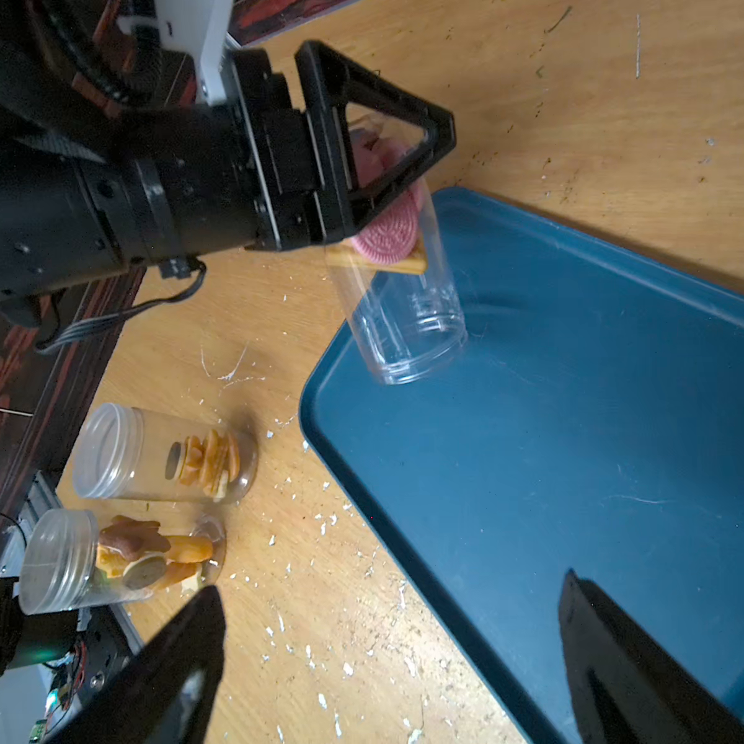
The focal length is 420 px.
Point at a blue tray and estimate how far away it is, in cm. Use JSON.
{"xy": [658, 438], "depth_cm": 21.0}
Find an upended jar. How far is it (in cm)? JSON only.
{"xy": [150, 456], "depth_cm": 30.7}
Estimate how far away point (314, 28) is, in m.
0.550
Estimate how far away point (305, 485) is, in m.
0.340
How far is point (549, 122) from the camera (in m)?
0.302
